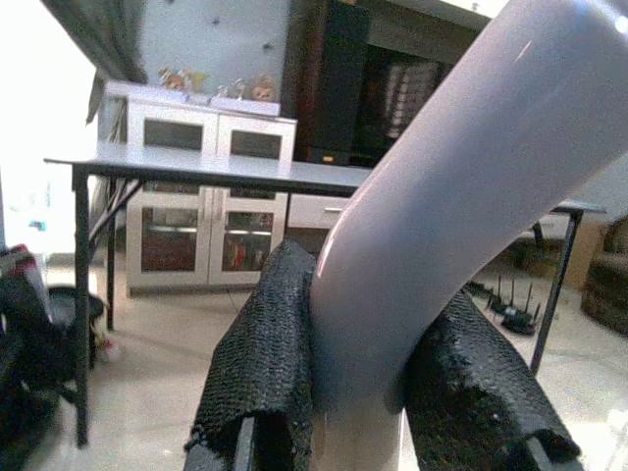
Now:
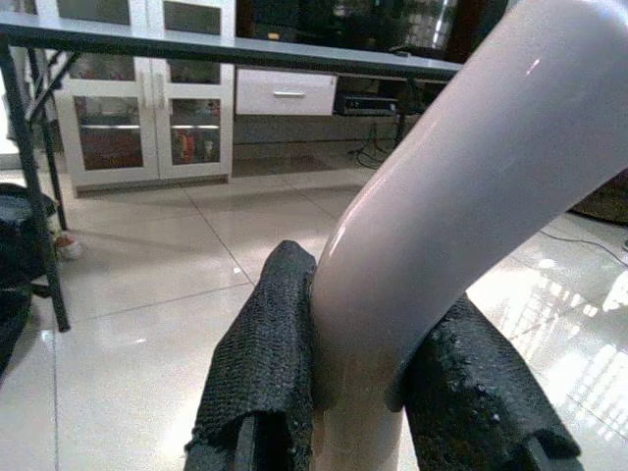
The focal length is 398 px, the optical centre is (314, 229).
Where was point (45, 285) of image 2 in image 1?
[74, 390]
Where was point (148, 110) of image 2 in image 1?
[206, 222]
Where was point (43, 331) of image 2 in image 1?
[61, 444]
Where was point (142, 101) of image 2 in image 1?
[202, 214]
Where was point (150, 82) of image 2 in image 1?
[211, 198]
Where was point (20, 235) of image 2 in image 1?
[65, 337]
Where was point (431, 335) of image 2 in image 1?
on the gripper
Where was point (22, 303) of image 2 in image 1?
[47, 409]
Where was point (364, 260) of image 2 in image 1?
moved
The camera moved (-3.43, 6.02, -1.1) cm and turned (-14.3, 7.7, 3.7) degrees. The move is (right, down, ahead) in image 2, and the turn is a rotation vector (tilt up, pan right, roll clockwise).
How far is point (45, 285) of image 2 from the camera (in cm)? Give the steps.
In image 1: (74, 390)
Lens distortion: small
Corrected for the turn = (74, 390) rotated by (14.3, -7.7, -3.7) degrees = (24, 309)
Shift in y = 309 − 285 = 24 px
Pixels from centre = 309 − 229 = 80 px
Depth = (focal length × move down − pixels from centre × move ahead) ÷ shift = (398 × 6.02 − 80 × (-1.1)) ÷ 24 = (2395.96 − (-88)) ÷ 24 = 2483.96 ÷ 24 = 103.5 cm
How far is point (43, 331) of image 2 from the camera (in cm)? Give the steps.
In image 1: (61, 444)
Lens distortion: small
Corrected for the turn = (61, 444) rotated by (14.3, -7.7, -3.7) degrees = (23, 359)
Shift in y = 359 − 331 = 28 px
Pixels from centre = 359 − 229 = 130 px
Depth = (focal length × move down − pixels from centre × move ahead) ÷ shift = (398 × 6.02 − 130 × (-1.1)) ÷ 28 = (2395.96 − (-143)) ÷ 28 = 2538.96 ÷ 28 = 90.7 cm
